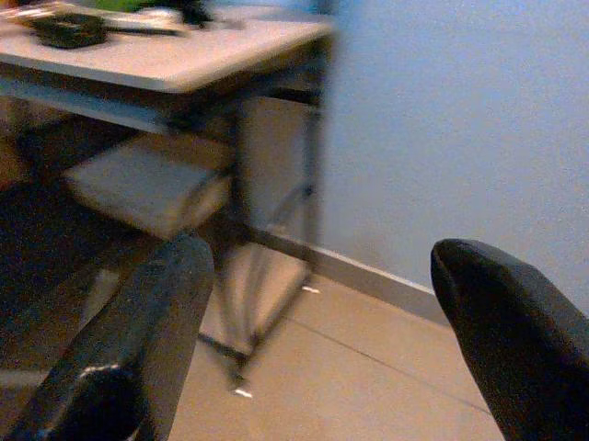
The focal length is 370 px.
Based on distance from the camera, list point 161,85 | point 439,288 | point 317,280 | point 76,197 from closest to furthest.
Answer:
point 439,288 < point 161,85 < point 76,197 < point 317,280

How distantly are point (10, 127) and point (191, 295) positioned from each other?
102.5 cm

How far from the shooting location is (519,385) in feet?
0.226

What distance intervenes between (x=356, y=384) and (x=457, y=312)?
858mm

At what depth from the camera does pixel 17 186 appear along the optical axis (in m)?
0.894

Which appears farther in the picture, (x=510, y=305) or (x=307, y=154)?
(x=307, y=154)

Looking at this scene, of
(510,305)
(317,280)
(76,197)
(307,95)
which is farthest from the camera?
(317,280)

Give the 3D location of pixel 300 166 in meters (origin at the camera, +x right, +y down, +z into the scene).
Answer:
(0.014, -0.124, 0.934)

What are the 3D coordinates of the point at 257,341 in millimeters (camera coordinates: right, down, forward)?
(-92, 306, 906)

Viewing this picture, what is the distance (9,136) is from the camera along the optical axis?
2.820ft

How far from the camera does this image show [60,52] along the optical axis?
1.505 ft

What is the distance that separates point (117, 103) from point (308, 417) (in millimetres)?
719

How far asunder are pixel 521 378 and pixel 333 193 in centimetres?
86.8

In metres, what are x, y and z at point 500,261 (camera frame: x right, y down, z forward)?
(0.044, 0.010, 0.079)

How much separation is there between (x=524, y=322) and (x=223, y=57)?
0.441 meters

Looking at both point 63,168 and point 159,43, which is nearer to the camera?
point 159,43

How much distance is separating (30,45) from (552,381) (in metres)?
0.639

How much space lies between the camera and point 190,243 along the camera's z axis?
8.9cm

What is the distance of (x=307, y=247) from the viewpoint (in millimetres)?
1080

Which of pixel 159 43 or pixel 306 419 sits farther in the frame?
pixel 306 419

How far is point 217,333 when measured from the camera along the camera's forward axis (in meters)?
0.934

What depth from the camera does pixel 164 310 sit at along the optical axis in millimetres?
66

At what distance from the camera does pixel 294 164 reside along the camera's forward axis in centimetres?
94.2
